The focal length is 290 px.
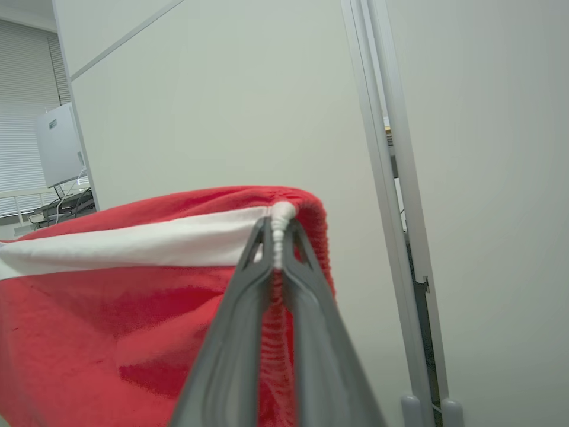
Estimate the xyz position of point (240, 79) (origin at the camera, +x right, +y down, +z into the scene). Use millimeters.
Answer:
(-103, -317, 681)

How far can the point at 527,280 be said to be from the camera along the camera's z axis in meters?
0.512

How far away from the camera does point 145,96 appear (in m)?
0.826

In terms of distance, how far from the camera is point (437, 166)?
54.5cm

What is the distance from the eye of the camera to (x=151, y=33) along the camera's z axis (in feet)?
2.538

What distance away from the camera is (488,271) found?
53.7cm

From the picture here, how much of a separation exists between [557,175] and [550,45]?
0.206 metres

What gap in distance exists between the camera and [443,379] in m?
0.608

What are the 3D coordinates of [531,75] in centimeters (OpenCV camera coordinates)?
(40.0, -22.4, 45.4)

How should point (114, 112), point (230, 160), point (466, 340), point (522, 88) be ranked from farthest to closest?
point (114, 112), point (230, 160), point (466, 340), point (522, 88)

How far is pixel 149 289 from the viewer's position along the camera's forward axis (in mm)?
148

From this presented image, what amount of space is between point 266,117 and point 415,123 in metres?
0.319

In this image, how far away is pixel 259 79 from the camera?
660mm

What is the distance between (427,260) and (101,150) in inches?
40.45

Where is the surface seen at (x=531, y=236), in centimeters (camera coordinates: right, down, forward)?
(43.2, 4.1, 49.8)

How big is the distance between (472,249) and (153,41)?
3.029ft

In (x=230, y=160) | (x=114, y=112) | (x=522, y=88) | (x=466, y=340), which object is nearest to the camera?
(x=522, y=88)

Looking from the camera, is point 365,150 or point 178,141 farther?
point 178,141

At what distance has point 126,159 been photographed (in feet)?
2.992

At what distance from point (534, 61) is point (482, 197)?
231 mm

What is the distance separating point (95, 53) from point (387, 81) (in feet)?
2.948

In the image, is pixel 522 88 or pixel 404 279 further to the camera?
pixel 404 279
